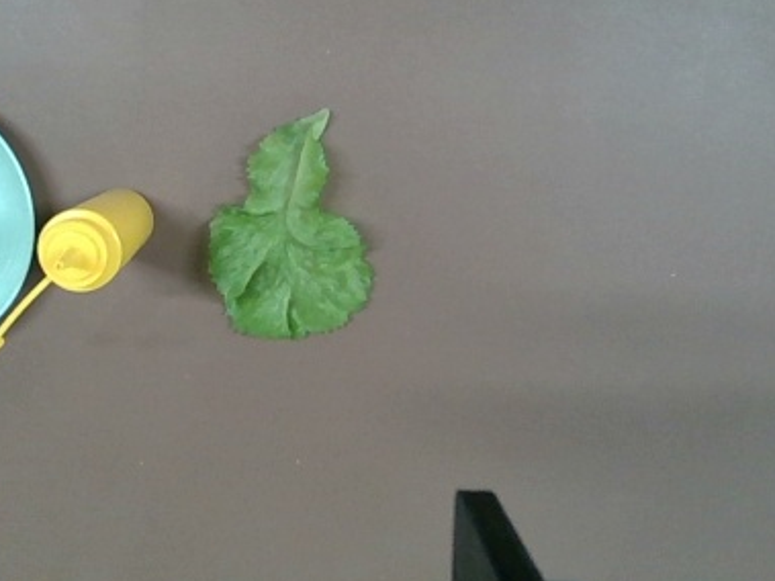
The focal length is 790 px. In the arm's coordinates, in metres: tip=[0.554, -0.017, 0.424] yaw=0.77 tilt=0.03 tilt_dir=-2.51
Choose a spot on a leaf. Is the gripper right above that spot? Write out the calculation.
Leaf: at (287, 262)
Spot straight below the gripper: (276, 238)
Error right in the picture ≈ 0.008 m
Error up in the picture ≈ -0.018 m
Picture right, in the arm's axes = (cos(yaw), sin(yaw)) = (cos(0.77), sin(0.77)) = (0.718, 0.696)
Picture up, in the arm's axes = (-sin(yaw), cos(yaw)) = (-0.696, 0.718)
Move = error right × picture right + error up × picture up = 0.008 × (0.718, 0.696) + (-0.018) × (-0.696, 0.718) = (0.018, -0.007) m
Goal = tip + move = (0.554, -0.017) + (0.018, -0.007) = (0.572, -0.024) m
Distance to move = √(0.018² + (-0.007)²) = 0.019 m
Lined up (within 0.02 m)? 0.019 < 0.02, so yes
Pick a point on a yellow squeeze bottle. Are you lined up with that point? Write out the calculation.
Yellow squeeze bottle: at (93, 238)
Spot straight below the gripper: (276, 238)
Error right in the picture ≈ -0.098 m
Error up in the picture ≈ 0.020 m
Picture right, in the arm's axes = (cos(yaw), sin(yaw)) = (cos(0.77), sin(0.77)) = (0.718, 0.696)
Picture up, in the arm's axes = (-sin(yaw), cos(yaw)) = (-0.696, 0.718)
Move = error right × picture right + error up × picture up = -0.098 × (0.718, 0.696) + 0.020 × (-0.696, 0.718) = (-0.084, -0.054) m
Goal = tip + move = (0.554, -0.017) + (-0.084, -0.054) = (0.470, -0.071) m
Distance to move = √((-0.084)² + (-0.054)²) = 0.100 m
Lined up (within 0.02 m)? 0.100 ≥ 0.02, so no
